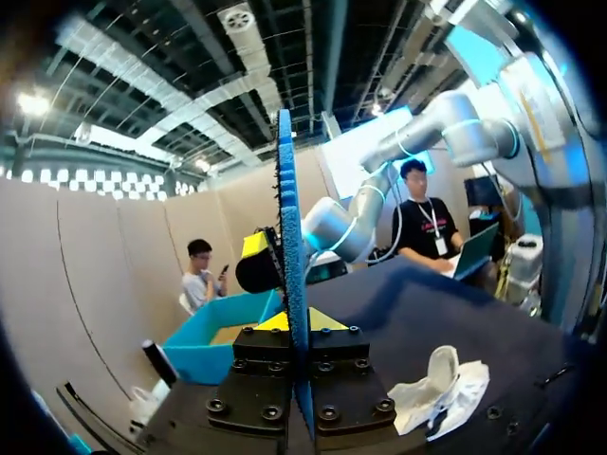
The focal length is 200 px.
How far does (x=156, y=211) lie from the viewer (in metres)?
1.907

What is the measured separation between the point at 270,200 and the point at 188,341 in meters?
2.168

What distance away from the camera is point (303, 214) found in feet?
8.064

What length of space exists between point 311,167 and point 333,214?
2066 mm

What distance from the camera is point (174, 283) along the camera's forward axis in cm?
193.7

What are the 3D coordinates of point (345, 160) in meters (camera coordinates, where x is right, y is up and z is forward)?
(0.459, 0.746, 1.972)

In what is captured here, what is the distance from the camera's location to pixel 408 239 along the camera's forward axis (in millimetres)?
1259

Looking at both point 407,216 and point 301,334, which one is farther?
point 407,216

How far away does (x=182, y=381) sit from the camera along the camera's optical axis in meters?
0.394

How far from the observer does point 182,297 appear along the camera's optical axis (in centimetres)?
152.0

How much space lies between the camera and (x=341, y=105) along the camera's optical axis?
5.155 metres

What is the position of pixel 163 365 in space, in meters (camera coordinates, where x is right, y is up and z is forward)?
(-1.093, -1.057, 1.033)

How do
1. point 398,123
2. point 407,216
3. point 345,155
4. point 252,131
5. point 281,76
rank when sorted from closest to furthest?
point 407,216 < point 398,123 < point 345,155 < point 281,76 < point 252,131

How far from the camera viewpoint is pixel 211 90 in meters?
3.132

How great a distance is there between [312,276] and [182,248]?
1.660 m

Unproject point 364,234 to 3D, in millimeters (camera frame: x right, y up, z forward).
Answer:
(151, -6, 466)

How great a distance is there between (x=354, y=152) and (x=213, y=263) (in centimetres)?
223.5

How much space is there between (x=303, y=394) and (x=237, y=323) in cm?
78.8

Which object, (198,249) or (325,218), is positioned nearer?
(325,218)

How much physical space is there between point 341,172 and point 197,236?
1967mm

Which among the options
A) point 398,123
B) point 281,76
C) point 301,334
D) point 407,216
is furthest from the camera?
point 281,76

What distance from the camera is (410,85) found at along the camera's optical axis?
3.841 meters

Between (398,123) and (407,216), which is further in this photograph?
(398,123)
